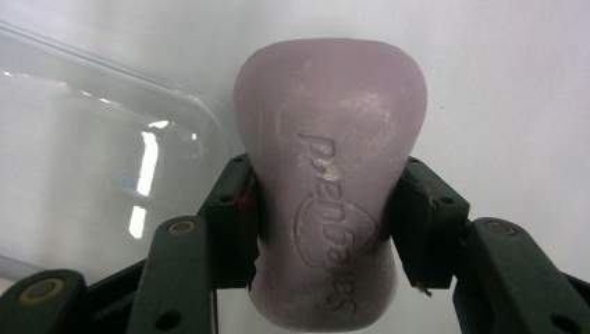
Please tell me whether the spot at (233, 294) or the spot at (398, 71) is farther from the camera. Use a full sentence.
Of the spot at (233, 294) and the spot at (398, 71), the more distant from the viewpoint is the spot at (233, 294).

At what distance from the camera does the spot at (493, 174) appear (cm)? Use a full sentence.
The spot at (493, 174) has a depth from the camera of 12.2 cm.

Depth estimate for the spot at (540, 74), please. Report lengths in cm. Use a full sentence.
The photo places the spot at (540, 74) at a depth of 11.3 cm.

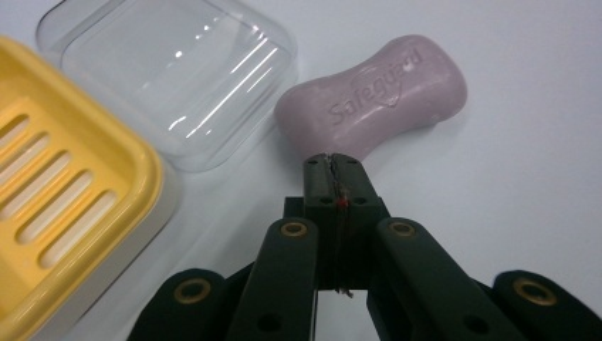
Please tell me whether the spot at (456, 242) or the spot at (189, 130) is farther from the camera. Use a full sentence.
Of the spot at (456, 242) and the spot at (189, 130), the more distant from the viewpoint is the spot at (189, 130).

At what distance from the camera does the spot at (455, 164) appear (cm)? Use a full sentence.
The spot at (455, 164) has a depth from the camera of 15.9 cm.

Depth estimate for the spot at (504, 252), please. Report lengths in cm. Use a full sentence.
The photo places the spot at (504, 252) at a depth of 14.3 cm.

